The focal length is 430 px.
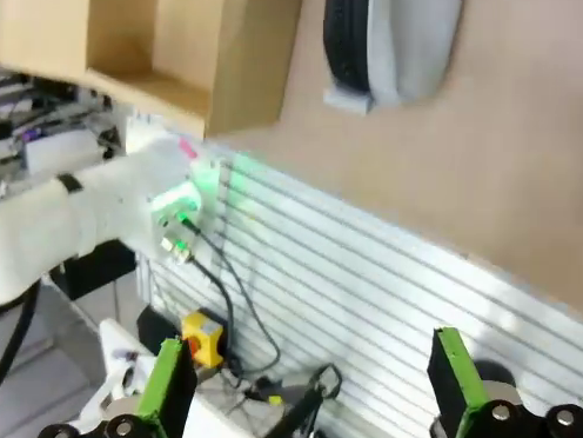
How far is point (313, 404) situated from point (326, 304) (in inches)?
5.70

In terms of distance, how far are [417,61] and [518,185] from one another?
10.9cm

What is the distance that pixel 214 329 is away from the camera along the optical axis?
714mm

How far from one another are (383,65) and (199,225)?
500mm

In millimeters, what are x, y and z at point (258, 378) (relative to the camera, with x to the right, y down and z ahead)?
(-60, 284, 728)

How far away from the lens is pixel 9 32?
0.405 meters

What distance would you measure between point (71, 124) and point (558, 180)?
2284 millimetres

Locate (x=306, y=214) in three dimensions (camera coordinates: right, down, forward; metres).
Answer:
(0.019, -0.005, 0.558)

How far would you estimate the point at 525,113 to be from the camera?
0.800 feet

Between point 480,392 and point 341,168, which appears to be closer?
point 480,392

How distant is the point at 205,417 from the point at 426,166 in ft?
2.007

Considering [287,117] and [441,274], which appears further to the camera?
[441,274]

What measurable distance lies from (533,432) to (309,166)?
0.975ft

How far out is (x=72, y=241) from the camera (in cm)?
51.7

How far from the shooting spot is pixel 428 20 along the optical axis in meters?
0.224

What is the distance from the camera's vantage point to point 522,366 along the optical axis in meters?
0.435

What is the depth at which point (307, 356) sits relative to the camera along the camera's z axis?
2.115ft

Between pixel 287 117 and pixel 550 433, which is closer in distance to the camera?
pixel 550 433

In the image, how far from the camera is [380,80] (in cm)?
22.4

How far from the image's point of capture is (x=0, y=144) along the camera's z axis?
5.629 ft

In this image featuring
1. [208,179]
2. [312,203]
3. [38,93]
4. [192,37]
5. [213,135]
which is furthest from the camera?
[38,93]

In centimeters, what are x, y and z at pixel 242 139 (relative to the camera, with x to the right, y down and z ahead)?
(-4.6, -7.5, 39.6)

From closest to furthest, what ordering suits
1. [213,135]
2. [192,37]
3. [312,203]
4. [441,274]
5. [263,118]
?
[213,135] < [263,118] < [192,37] < [441,274] < [312,203]
